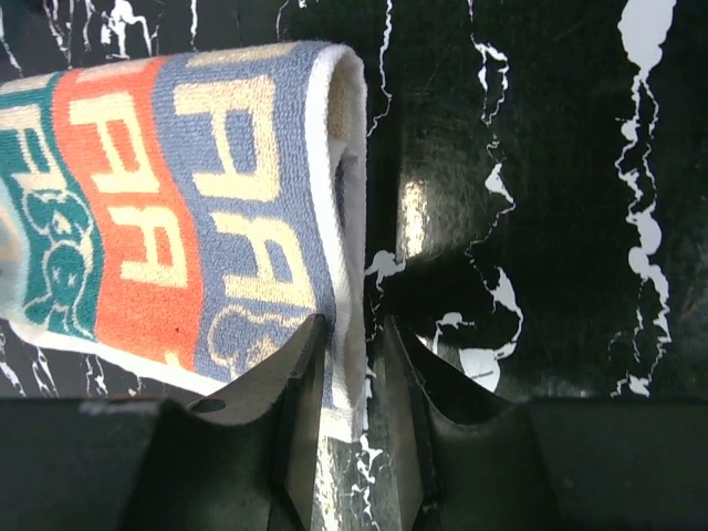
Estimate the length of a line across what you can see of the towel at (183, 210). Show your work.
Actual size: about 12.7 cm
Endpoints: (183, 54), (183, 386)
Apparent size = 386 - 54 = 332 px
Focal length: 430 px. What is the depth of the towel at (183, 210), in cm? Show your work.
Depth = focal length * actual size / apparent size = 430 * 12.7 / 332 = 16.4 cm
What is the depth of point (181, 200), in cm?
15.7
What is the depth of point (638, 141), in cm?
10.8
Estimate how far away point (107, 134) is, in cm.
15.8
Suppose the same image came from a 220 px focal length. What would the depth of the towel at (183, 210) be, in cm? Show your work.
Depth = focal length * actual size / apparent size = 220 * 12.7 / 332 = 8.4 cm
